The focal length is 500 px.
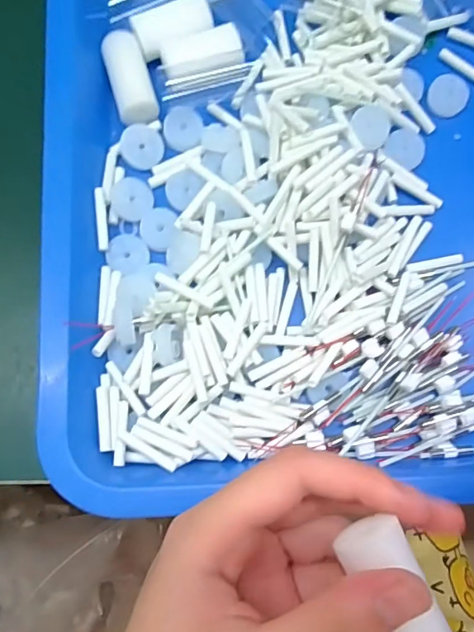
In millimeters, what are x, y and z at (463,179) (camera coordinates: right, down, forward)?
(123, -71, 276)

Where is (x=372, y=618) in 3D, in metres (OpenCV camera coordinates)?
(0.036, 0.080, 0.118)

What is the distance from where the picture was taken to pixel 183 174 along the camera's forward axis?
0.27 metres

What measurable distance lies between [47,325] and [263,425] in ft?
0.35

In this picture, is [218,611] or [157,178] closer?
[218,611]

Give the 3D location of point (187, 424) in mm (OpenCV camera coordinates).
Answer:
(-23, 53, 230)

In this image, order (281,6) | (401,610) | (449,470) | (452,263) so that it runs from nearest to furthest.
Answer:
1. (401,610)
2. (449,470)
3. (452,263)
4. (281,6)

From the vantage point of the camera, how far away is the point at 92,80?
0.28 metres

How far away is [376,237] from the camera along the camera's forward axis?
0.848ft

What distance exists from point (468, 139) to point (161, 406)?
0.725 feet

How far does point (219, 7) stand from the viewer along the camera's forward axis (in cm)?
29.0

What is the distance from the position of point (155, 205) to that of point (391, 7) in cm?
17.1

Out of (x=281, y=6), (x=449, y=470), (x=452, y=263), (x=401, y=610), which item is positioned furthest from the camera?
(x=281, y=6)

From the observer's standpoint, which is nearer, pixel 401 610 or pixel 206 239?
pixel 401 610

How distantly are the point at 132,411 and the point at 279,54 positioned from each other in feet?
0.69

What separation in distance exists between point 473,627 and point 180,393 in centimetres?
32.4

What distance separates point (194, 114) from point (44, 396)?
16.6cm

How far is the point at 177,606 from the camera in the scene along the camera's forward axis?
0.14m

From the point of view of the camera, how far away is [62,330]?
22.7 centimetres

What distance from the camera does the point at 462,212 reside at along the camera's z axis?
271mm

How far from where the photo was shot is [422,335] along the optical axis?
0.24 metres

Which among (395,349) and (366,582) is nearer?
(366,582)

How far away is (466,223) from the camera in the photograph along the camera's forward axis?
0.883 feet
